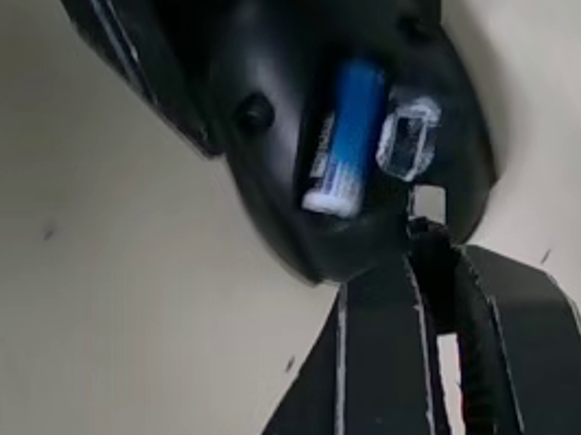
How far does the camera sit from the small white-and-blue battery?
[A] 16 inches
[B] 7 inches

[B] 7 inches

